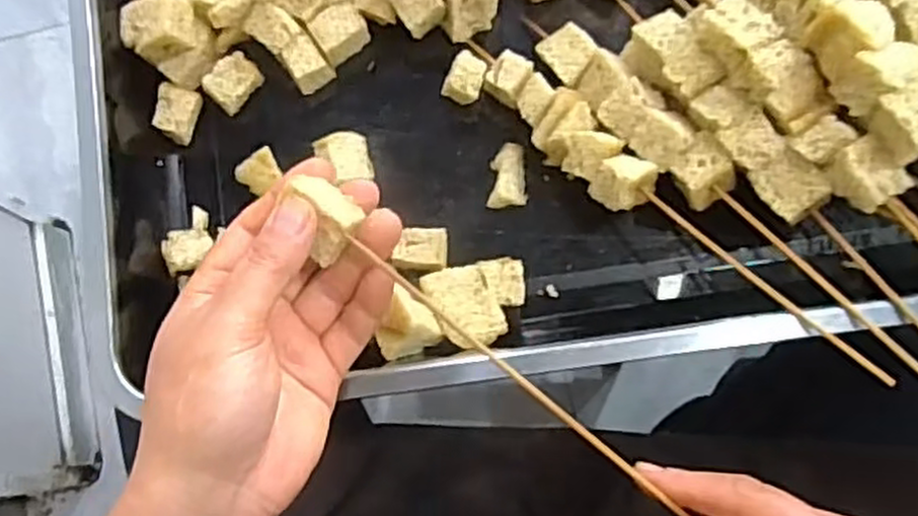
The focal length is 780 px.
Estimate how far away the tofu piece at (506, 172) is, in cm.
45.0
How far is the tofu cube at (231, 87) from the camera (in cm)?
46.2
